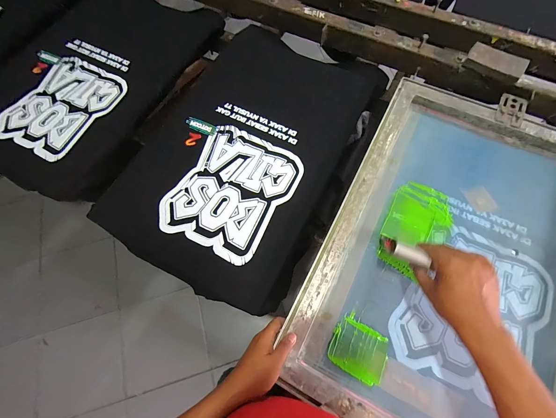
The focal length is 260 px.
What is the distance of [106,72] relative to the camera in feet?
2.177

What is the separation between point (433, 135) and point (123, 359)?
1.511m

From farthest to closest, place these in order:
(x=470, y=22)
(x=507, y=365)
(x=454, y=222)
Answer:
(x=470, y=22) → (x=454, y=222) → (x=507, y=365)

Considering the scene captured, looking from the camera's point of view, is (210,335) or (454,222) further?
(210,335)

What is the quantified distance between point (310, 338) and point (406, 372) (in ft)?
0.514

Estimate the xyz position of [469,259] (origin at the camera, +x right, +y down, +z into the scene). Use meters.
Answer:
(0.241, 0.064, 0.330)

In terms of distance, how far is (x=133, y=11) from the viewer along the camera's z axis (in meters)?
0.651

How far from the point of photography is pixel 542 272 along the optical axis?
0.468 metres

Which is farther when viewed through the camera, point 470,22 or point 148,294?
point 148,294

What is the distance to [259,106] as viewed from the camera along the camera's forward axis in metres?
0.617

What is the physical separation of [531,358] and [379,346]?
23.7 centimetres

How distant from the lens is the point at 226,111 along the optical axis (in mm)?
614

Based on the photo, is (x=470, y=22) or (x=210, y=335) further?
(x=210, y=335)

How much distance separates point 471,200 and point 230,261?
486mm

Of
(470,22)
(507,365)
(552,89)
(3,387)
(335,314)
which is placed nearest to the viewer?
(507,365)

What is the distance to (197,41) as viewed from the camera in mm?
739

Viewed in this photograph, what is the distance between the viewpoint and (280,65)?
0.654 meters

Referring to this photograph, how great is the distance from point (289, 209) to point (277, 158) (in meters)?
0.121

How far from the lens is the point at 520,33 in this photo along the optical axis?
2.007 ft

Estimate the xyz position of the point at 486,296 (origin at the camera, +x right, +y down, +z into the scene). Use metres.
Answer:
(0.251, 0.105, 0.314)

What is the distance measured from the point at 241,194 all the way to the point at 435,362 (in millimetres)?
447

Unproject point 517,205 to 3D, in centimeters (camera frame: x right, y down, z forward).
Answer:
(48.8, -0.6, 53.3)

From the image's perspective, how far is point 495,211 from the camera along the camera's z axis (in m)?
0.522
